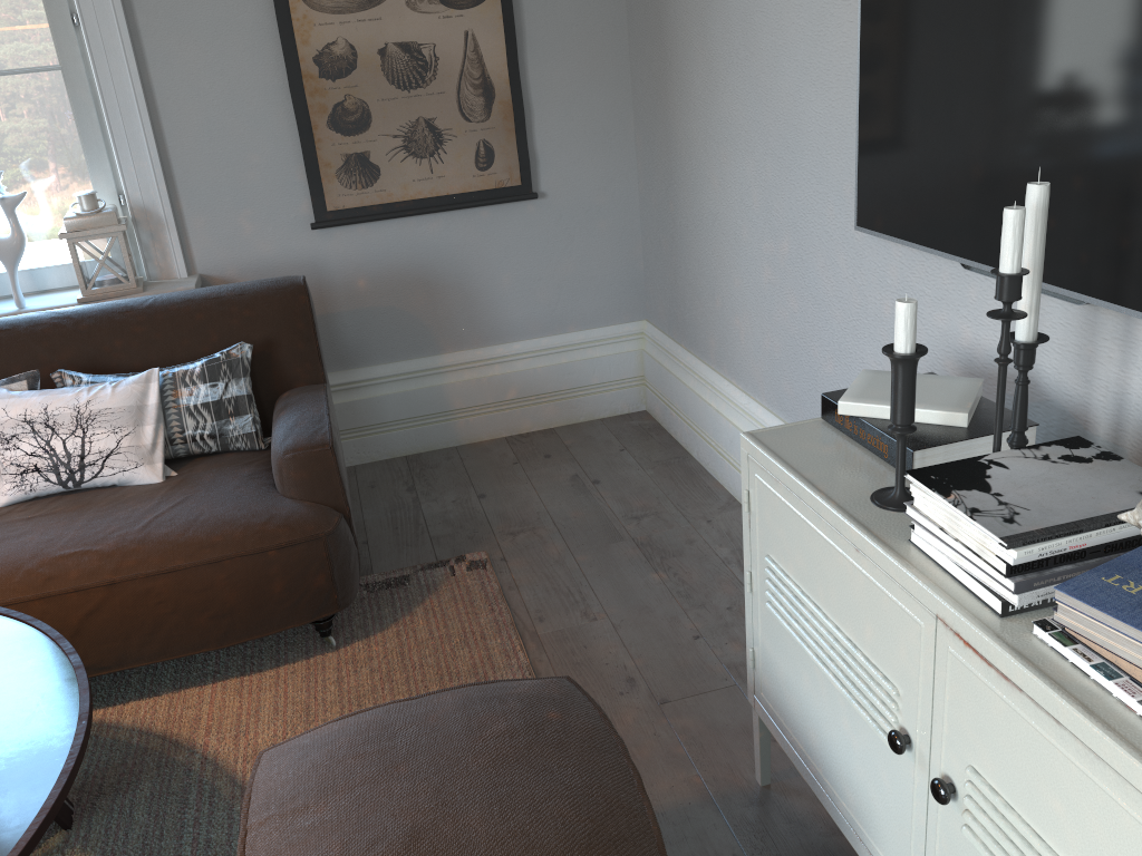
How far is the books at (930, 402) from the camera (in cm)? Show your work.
Edges: (846, 389), (979, 402)
True span ≈ 21.9 cm
Span in pixels = √((979 - 846)² + (402 - 389)²) = 134 px
Focal length ≈ 990 px
Distance = focal length · true span / span in pixels = 990 · 21.9 / 134 = 161.8 cm
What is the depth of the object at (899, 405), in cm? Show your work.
Edges: (909, 298), (889, 511)
True span ≈ 29.8 cm
Span in pixels = √((909 - 889)² + (511 - 298)²) = 214 px
Distance = focal length · true span / span in pixels = 990 · 29.8 / 214 = 137.9 cm
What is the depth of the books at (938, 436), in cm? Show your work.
Edges: (821, 417), (1036, 430)
True span ≈ 35.2 cm
Span in pixels = √((1036 - 821)² + (430 - 417)²) = 215 px
Distance = focal length · true span / span in pixels = 990 · 35.2 / 215 = 162.1 cm
